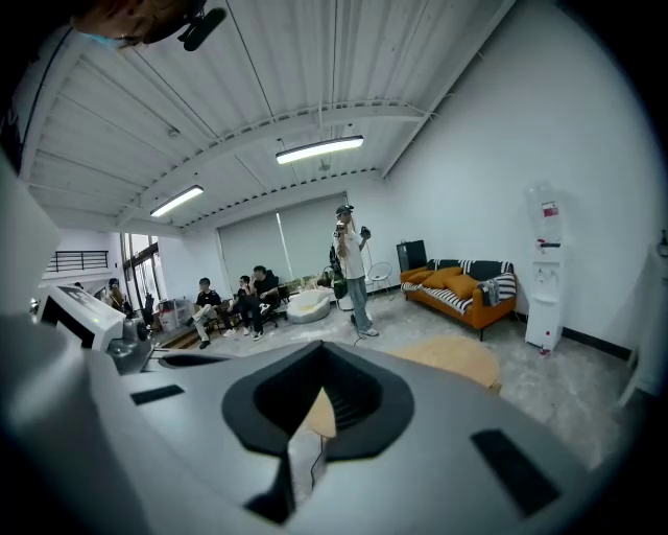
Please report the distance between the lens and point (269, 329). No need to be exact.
~2.8 m
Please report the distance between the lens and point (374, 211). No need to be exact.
~3.4 m
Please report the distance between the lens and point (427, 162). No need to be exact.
~1.9 m
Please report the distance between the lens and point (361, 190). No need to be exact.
~3.4 m
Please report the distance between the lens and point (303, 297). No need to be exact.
~3.3 m
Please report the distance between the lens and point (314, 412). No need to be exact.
~0.5 m
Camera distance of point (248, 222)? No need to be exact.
~3.6 m
